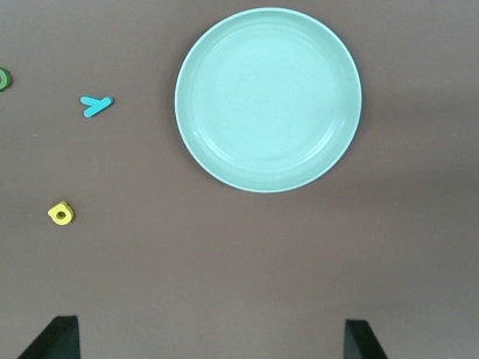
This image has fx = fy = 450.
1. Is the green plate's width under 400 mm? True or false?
true
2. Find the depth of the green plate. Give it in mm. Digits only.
499
